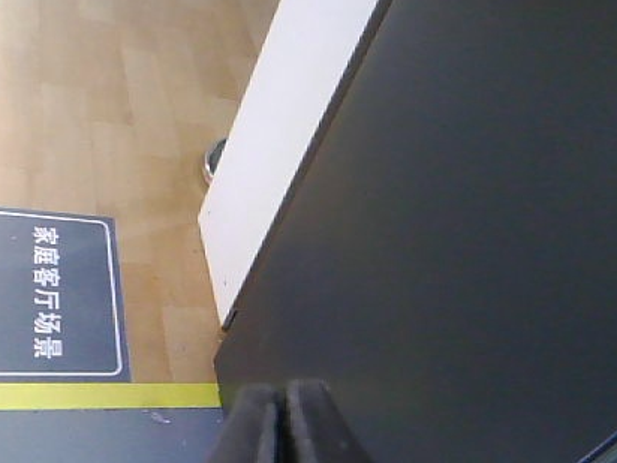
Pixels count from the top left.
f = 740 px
### Compute the depth difference, the point at (235, 50) minus the point at (337, 95). In feet, please. No need to be exact.
Approximately 4 feet

### Find the depth of the point at (57, 30). In feet, please. No need to be exact.
Approximately 7 feet

### Next, the distance between the point at (375, 102) and the point at (57, 30). In feet, please. No need to be exact.
Approximately 5 feet

